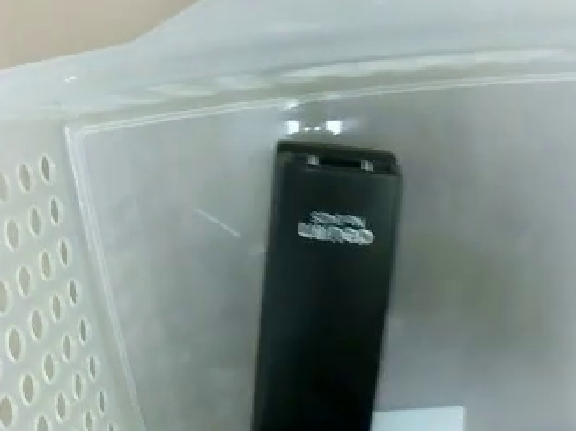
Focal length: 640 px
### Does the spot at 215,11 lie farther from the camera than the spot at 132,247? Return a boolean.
false

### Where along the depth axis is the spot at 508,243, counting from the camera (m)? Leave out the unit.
0.186

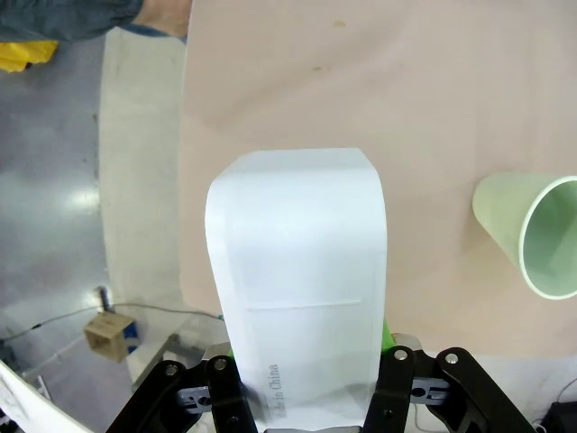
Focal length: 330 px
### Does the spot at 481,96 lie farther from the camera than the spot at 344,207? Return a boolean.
true

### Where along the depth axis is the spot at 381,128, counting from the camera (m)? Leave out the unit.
0.329

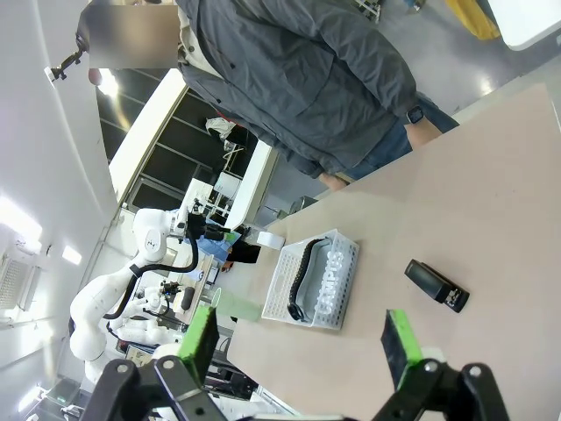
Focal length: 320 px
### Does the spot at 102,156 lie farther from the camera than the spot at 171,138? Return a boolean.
false

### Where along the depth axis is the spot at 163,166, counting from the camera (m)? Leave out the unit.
5.206

